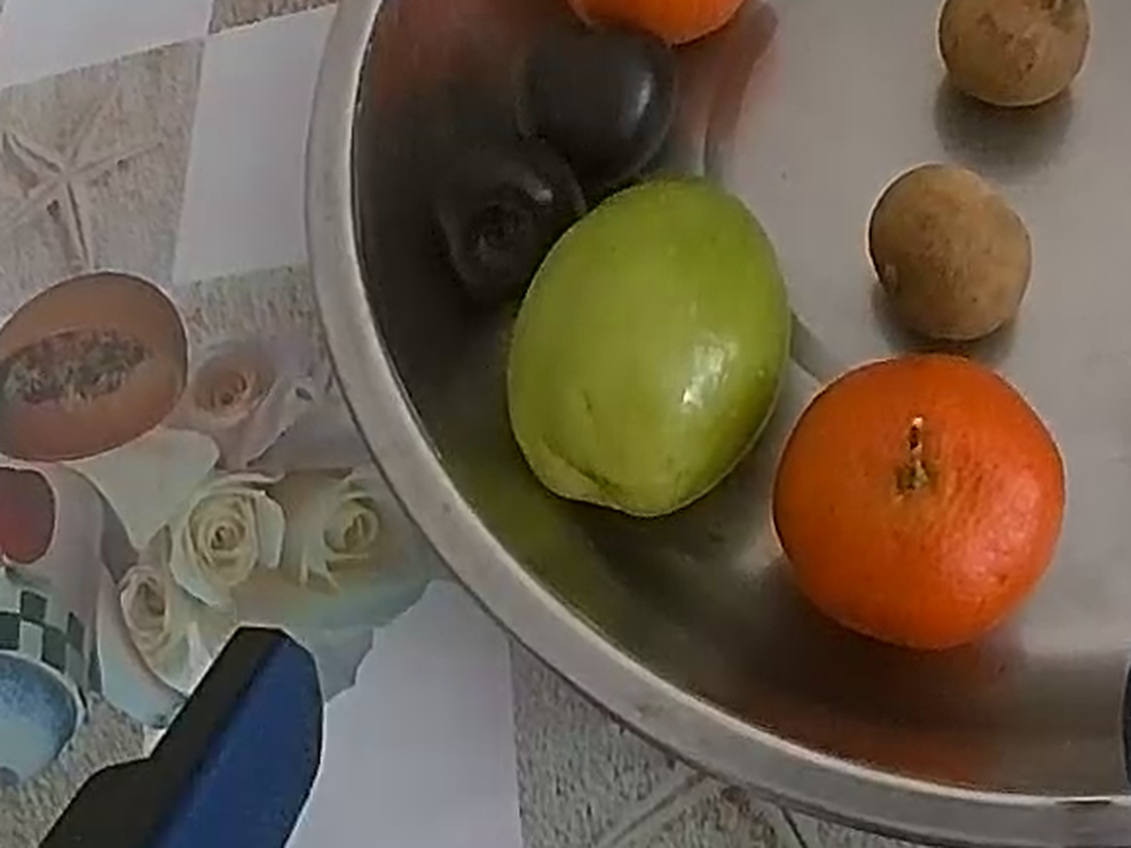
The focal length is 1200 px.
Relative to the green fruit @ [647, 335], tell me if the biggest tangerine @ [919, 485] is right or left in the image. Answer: right
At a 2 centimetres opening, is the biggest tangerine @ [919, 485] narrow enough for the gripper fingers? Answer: no
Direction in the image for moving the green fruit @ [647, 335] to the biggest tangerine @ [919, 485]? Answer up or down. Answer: down
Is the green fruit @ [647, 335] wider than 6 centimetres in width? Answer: no
